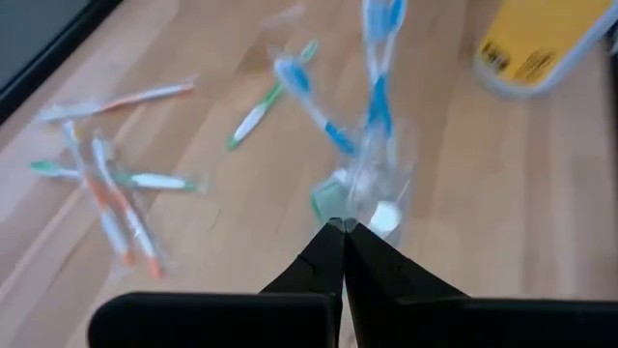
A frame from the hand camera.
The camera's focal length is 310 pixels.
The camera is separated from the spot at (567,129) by 14.9 inches.
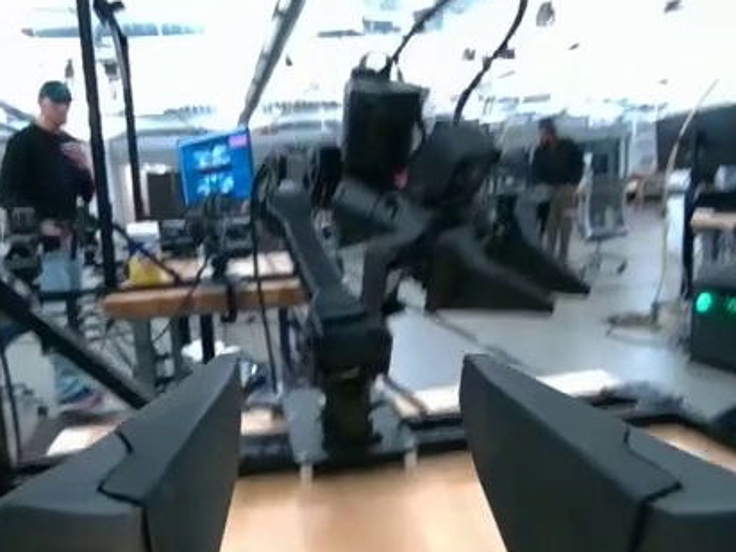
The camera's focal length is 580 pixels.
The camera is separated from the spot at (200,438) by 2.9 inches.
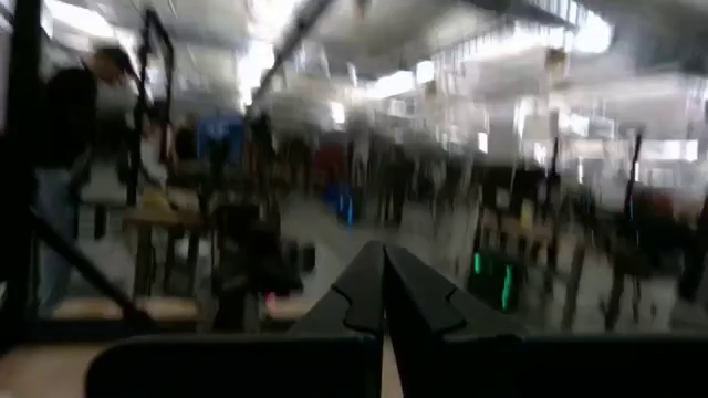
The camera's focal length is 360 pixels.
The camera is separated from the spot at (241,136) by 131.2 inches.
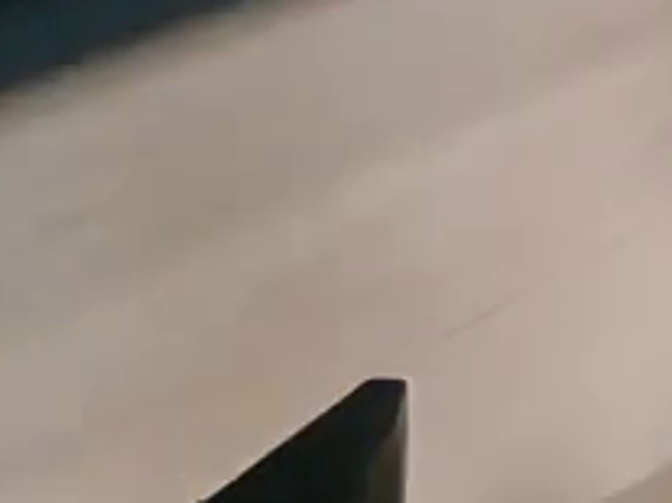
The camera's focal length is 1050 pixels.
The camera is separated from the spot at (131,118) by 6.4 inches.
